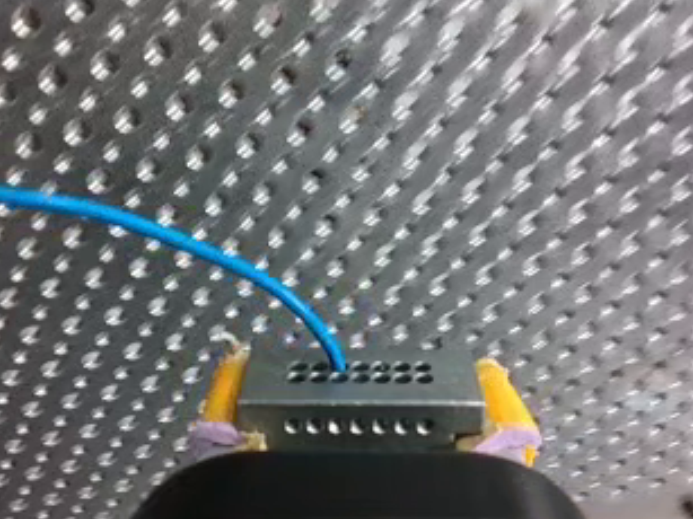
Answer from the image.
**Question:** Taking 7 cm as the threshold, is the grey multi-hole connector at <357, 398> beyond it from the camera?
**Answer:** Yes.

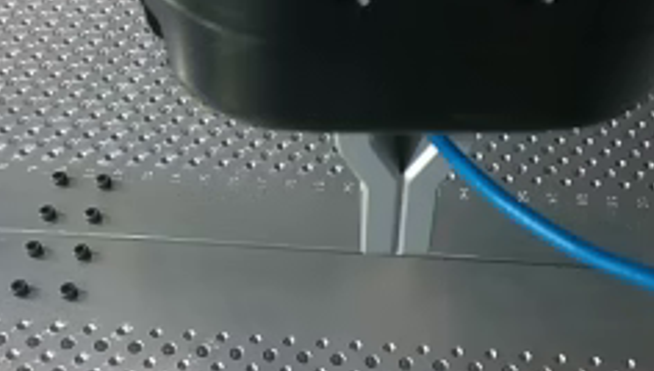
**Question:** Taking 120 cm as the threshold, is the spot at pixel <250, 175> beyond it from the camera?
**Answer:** No.

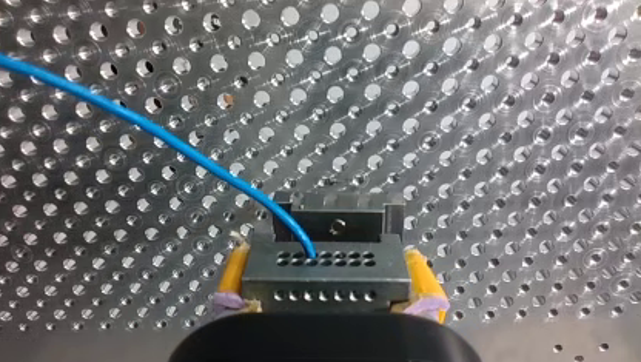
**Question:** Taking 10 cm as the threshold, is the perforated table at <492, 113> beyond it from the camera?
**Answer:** Yes.

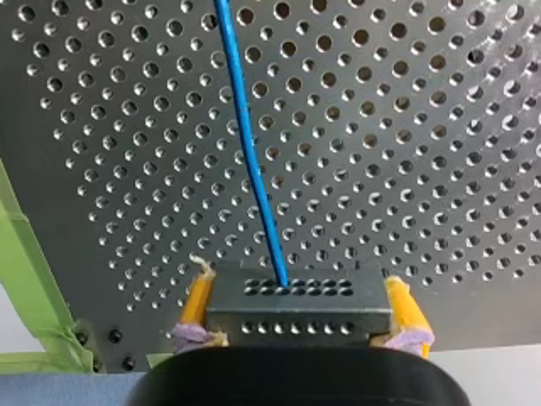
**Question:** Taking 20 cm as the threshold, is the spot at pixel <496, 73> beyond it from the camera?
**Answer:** Yes.

